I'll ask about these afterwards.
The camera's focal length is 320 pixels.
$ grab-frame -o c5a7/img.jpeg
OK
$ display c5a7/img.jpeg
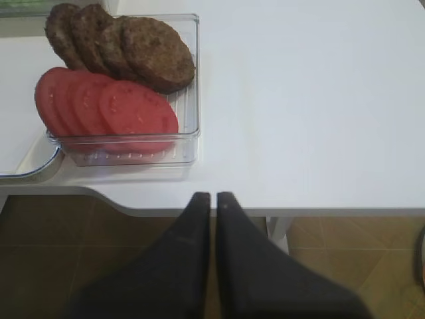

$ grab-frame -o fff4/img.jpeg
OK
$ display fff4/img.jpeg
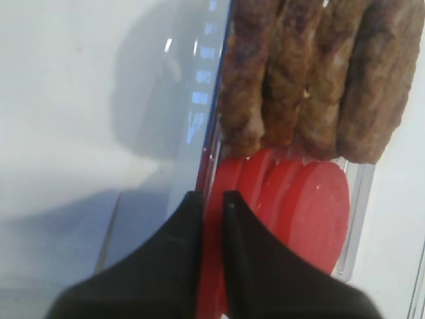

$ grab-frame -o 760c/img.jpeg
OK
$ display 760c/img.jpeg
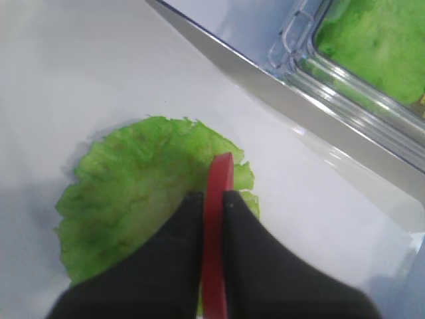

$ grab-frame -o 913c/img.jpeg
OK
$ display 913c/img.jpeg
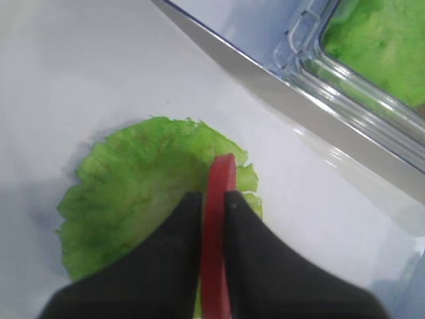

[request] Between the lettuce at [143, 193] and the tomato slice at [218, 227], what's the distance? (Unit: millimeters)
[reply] It comes to 80 mm.
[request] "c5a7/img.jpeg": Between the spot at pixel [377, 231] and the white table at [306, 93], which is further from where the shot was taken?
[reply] The more distant is the spot at pixel [377, 231].
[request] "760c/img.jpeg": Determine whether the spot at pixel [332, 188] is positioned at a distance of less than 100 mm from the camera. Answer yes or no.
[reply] No
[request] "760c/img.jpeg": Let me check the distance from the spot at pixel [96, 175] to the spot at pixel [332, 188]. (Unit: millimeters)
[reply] ~161 mm
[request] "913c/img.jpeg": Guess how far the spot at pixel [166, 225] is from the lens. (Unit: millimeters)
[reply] 90 mm, roughly.
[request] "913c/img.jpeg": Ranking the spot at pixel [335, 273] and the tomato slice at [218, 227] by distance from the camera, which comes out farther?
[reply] The spot at pixel [335, 273].
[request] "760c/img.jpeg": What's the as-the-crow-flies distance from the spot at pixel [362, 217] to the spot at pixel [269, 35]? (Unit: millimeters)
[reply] It's about 149 mm.
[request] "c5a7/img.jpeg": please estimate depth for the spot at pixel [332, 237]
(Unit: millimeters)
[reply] It's 1117 mm away.
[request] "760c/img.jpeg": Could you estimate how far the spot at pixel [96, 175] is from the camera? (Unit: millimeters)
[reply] The camera is 188 mm from the spot at pixel [96, 175].
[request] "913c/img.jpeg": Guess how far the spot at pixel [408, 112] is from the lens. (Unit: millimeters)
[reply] Maybe 199 mm.
